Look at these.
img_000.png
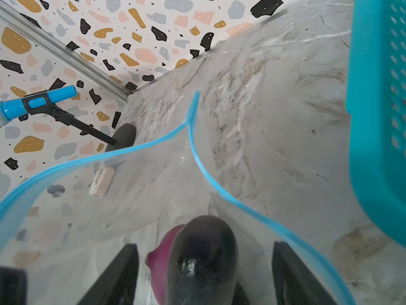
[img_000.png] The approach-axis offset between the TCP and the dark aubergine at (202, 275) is 1.4cm.
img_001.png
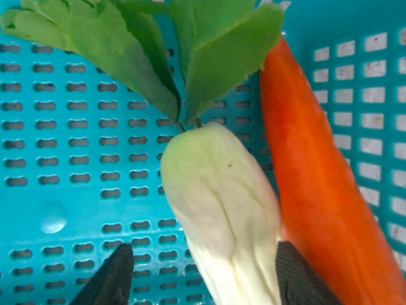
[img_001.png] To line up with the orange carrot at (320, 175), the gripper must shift right.
